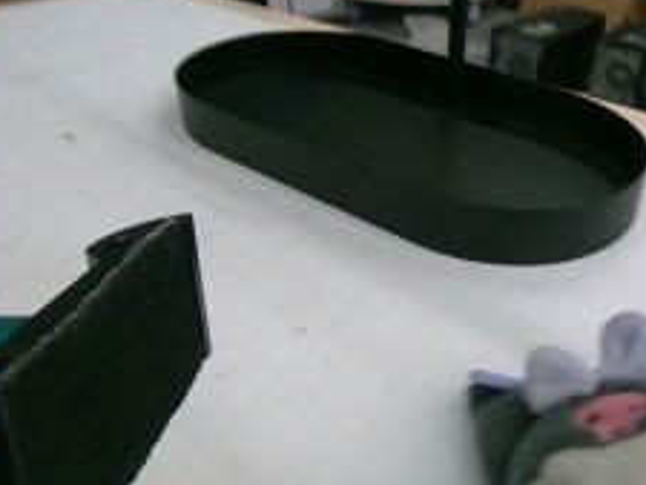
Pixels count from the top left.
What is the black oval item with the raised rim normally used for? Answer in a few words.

Holding or organising small items

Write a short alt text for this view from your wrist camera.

Black oval tray and plush-like item on white surface

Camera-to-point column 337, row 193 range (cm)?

Approximately 31.0 centimetres.

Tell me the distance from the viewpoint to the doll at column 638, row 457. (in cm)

Approximately 12.7 centimetres.

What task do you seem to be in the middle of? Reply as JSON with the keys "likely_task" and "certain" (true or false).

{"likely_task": "moving the soft plush-like item into the black oval tray", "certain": false}

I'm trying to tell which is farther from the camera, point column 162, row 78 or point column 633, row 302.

Point column 162, row 78.

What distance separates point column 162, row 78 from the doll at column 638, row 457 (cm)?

Approximately 42.1 centimetres.

